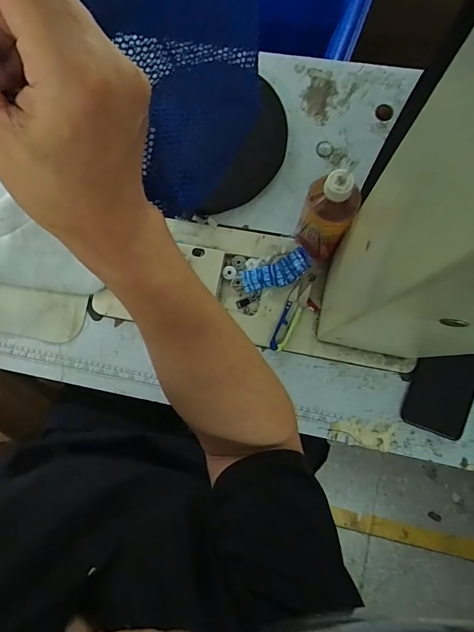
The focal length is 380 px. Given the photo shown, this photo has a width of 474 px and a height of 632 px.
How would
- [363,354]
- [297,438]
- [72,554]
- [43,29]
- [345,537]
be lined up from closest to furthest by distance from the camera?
[43,29]
[72,554]
[297,438]
[363,354]
[345,537]

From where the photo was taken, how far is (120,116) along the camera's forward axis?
0.17 m

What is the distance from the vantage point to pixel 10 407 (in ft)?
2.82

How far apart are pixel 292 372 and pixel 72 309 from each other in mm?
361

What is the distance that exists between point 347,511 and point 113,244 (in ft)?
3.75

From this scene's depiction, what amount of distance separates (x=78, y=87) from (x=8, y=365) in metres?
0.59

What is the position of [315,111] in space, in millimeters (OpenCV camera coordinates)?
(126, -331, 620)

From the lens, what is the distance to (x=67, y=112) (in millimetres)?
154

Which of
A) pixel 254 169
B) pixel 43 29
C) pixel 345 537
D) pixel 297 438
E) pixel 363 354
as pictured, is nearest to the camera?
pixel 43 29

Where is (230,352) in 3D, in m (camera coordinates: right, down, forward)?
(-0.005, 0.027, 0.278)

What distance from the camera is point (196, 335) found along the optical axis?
0.841 feet

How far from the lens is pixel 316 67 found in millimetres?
622

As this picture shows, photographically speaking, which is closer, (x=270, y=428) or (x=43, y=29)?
(x=43, y=29)

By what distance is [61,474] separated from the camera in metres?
0.41

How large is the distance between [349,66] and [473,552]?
3.869ft

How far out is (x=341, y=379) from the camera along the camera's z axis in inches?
22.04

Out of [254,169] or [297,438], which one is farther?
[254,169]

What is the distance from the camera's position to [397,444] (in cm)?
51.6

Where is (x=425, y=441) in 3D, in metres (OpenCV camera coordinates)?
(0.247, 0.165, 0.503)

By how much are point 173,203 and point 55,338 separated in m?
0.29

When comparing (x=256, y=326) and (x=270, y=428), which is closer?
(x=270, y=428)

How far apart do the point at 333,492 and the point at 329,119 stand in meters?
1.02

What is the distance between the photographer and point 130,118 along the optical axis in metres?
0.17
